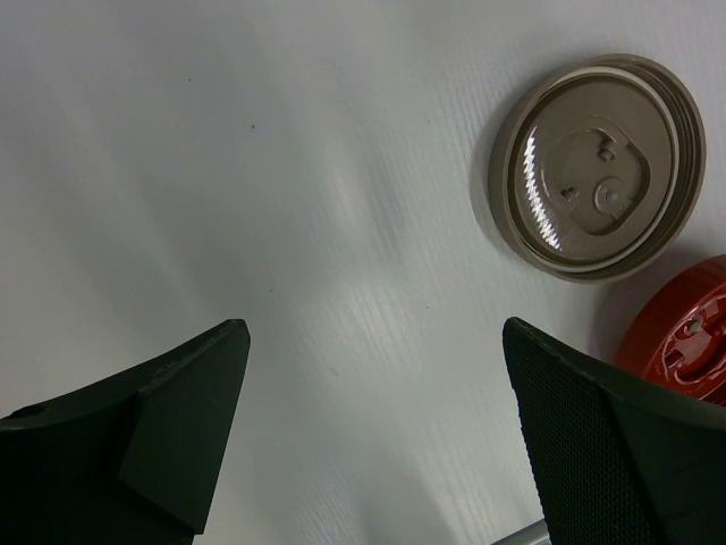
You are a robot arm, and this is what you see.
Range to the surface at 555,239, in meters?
~0.24 meters
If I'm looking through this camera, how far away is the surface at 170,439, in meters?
~0.10 meters
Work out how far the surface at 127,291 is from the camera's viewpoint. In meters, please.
~0.21 meters
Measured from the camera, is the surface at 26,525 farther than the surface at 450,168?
no
